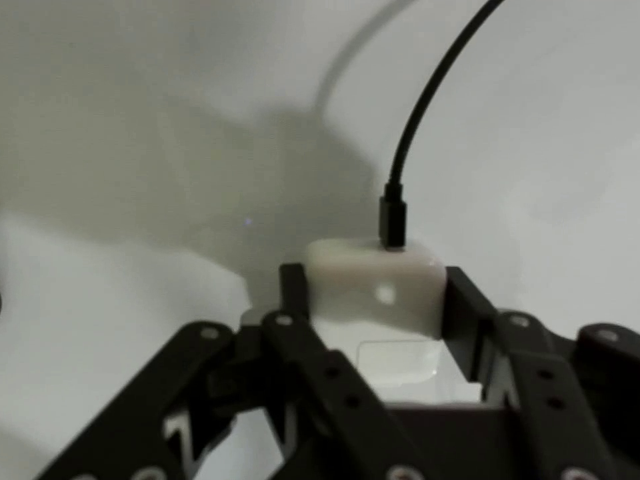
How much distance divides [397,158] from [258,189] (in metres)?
0.054

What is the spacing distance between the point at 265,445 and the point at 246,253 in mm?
75

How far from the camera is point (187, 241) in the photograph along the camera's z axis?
0.610 feet

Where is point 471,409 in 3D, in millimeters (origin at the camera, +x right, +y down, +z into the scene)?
(30, 33, 98)

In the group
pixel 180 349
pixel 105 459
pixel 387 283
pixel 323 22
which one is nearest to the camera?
pixel 105 459

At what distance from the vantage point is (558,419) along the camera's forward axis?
0.280 ft

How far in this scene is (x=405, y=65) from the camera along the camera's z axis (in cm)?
18.7

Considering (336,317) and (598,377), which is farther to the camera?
(336,317)

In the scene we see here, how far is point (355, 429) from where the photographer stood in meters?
0.080

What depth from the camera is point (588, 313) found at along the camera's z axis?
19.3cm

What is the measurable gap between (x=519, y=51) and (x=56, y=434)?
0.759ft

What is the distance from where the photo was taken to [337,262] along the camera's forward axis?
15.4 cm

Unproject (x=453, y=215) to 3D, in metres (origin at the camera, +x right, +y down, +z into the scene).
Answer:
(0.050, -0.009, 0.189)

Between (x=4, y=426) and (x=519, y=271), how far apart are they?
210mm

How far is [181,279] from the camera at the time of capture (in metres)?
0.186

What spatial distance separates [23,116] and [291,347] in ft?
0.485

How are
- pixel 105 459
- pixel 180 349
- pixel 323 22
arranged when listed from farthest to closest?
1. pixel 323 22
2. pixel 180 349
3. pixel 105 459

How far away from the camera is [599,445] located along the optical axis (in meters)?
0.078

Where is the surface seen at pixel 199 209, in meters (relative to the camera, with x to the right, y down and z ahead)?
(-0.046, -0.012, 0.186)

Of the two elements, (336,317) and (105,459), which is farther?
(336,317)

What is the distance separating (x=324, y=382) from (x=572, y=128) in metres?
0.151

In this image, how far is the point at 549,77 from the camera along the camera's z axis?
7.45 inches
